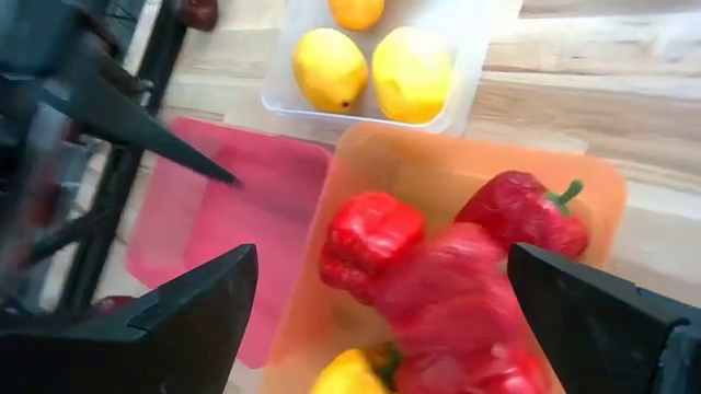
| camera depth of the red peppers at [455, 289] | 189 mm |
| camera range to the surface at [191, 69] | 541 mm |
| depth reading for the surface at [678, 312] | 63 mm |
| the surface at [608, 228] camera range | 233 mm |
